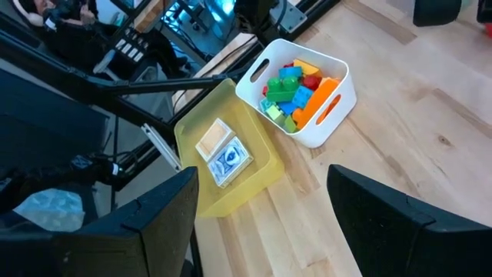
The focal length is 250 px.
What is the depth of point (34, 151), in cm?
241.7
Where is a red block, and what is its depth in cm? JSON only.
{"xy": [311, 81], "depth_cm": 44.9}
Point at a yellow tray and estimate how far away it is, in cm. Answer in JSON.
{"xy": [190, 134], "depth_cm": 61.9}
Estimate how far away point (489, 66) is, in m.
0.330
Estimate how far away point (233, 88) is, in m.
0.568
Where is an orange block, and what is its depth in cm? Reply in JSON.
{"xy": [330, 84], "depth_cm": 37.1}
